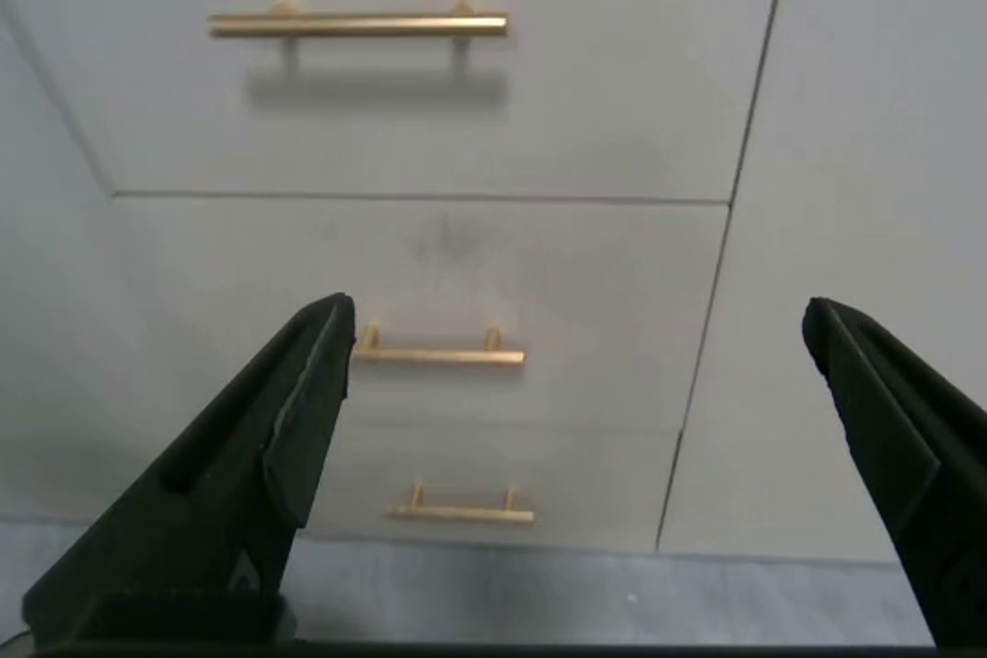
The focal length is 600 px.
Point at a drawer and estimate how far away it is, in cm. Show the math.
Position in the image: (582, 108)
Endpoints: (61, 100), (748, 100)
Size in pixels = 748 - 61 = 687 px
True size ≈ 41.6 cm
Depth = focal length · true size / size in pixels = 600 · 41.6 / 687 = 36.3 cm
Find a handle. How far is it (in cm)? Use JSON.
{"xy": [415, 510], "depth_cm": 66.0}
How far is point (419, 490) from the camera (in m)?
0.680
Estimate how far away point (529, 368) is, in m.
0.527
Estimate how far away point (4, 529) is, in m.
0.850
